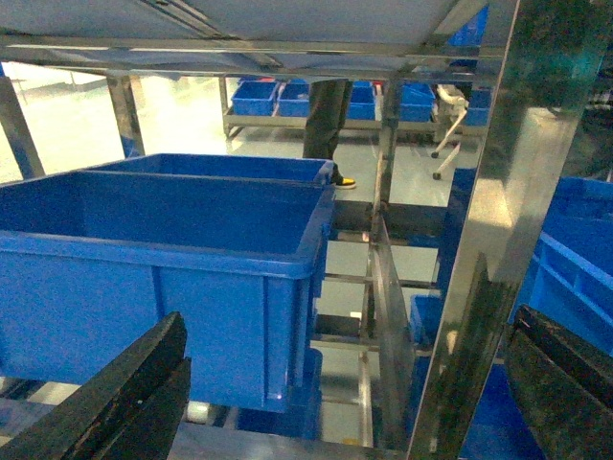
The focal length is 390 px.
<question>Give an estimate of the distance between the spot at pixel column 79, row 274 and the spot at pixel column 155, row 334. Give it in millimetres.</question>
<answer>roughly 326 mm</answer>
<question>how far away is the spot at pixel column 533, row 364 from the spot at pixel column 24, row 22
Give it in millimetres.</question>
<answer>Roughly 505 mm.</answer>
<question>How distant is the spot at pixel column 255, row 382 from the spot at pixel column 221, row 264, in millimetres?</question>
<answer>It comes to 136 mm.</answer>
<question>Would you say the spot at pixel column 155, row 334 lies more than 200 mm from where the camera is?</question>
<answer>No</answer>
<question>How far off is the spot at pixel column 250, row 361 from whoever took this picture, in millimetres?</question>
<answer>Looks like 373 mm.</answer>
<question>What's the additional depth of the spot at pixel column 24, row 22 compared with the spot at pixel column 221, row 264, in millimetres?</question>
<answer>Roughly 61 mm.</answer>
